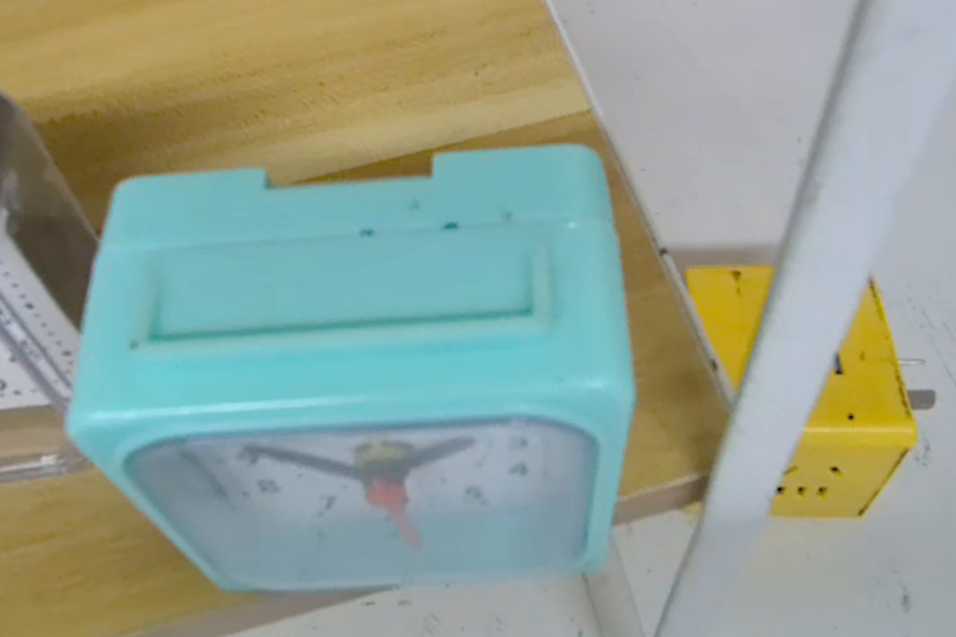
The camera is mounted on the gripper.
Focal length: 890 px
What width must the gripper clear to close on the teal square clock at (353, 369)? Measure in inches. Use a full sentence.

The teal square clock at (353, 369) has a width of 2.5 in.

Depth reading at the teal square clock at (353, 369)? Measure in inches. Use a full sentence.

In camera coordinates, the teal square clock at (353, 369) has a depth of 3.9 in.

